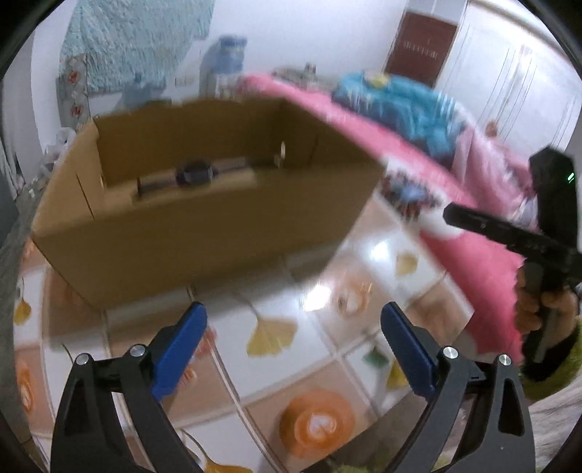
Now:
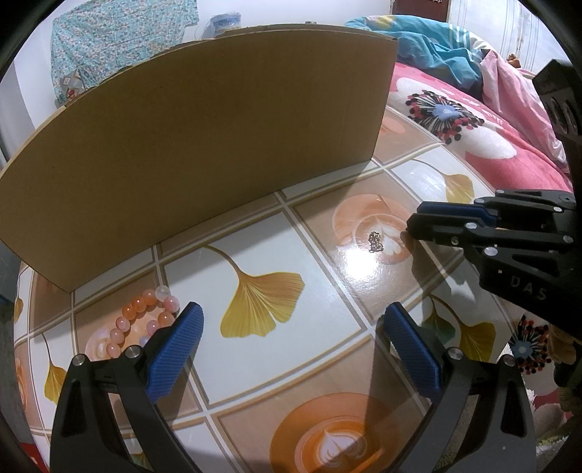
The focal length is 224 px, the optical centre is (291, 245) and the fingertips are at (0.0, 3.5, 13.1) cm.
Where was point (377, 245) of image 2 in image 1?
[344, 302]
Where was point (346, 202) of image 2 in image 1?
[326, 271]
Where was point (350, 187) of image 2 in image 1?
[329, 260]
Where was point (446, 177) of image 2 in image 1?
[398, 255]
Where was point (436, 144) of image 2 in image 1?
[397, 225]
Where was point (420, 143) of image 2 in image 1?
[384, 224]
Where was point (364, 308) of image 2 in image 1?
[333, 342]
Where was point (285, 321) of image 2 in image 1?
[287, 348]
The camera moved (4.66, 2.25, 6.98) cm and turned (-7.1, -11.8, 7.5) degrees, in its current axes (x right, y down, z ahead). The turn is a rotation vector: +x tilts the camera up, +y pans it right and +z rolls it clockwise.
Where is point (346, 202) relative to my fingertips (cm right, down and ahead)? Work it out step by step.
In image 1: (326, 271)
Lens distortion: too large to triangulate
Estimated depth ≈ 15.5 cm
Right of the camera ≈ 3.9 cm
Down from the camera ≈ -3.1 cm
Offset = (right, down, depth) - fingertips = (3.9, -3.1, 15.5) - (0.0, 3.5, 13.1) = (3.9, -6.6, 2.4) cm
Between the fingers? no
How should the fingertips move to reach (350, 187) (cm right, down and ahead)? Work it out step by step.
In image 1: (329, 260)
Lens distortion: too large to triangulate
Estimated depth ≈ 16.3 cm
Right of the camera ≈ 4.5 cm
Down from the camera ≈ -4.4 cm
Offset = (right, down, depth) - fingertips = (4.5, -4.4, 16.3) - (0.0, 3.5, 13.1) = (4.5, -7.9, 3.2) cm
Between the fingers? no
